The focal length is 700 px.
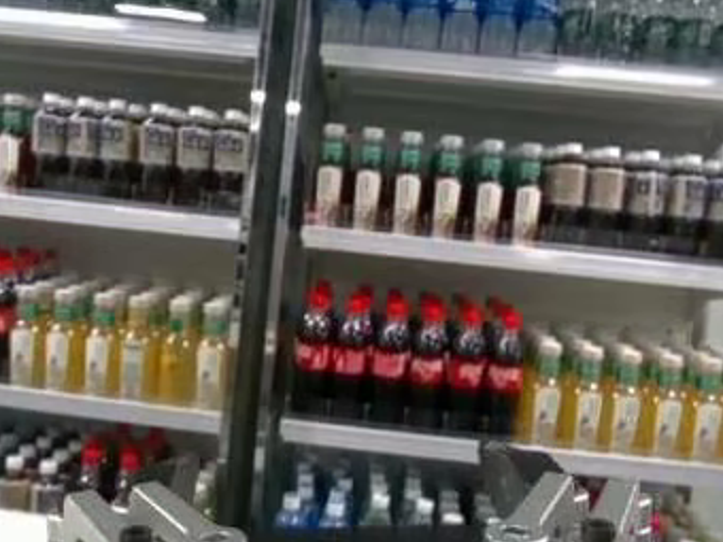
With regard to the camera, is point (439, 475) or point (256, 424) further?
point (439, 475)

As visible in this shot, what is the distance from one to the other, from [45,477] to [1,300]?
1.140 ft

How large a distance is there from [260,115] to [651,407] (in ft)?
2.829

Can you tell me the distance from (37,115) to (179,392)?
59.4cm

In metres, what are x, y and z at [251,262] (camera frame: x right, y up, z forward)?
(-0.188, 0.014, 1.180)

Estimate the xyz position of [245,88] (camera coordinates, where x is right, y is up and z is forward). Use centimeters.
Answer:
(-25.1, 39.0, 150.5)

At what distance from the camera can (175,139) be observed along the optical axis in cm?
132.4

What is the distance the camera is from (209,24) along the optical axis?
135.5 centimetres

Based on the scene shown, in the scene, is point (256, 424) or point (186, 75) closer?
point (256, 424)

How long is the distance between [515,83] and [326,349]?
0.620 metres

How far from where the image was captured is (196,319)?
4.353 ft

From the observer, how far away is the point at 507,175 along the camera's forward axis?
1.326 metres

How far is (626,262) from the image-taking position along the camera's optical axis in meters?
1.274

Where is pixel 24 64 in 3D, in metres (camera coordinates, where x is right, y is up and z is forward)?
(-0.748, 0.456, 1.524)

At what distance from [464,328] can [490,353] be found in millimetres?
66

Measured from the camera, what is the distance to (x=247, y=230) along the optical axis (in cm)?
117.9

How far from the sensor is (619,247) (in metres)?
1.333

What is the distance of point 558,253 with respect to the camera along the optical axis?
127.4 cm

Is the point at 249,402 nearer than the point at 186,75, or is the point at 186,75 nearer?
the point at 249,402

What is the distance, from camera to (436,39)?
1387mm

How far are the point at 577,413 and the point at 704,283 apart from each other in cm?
32.7
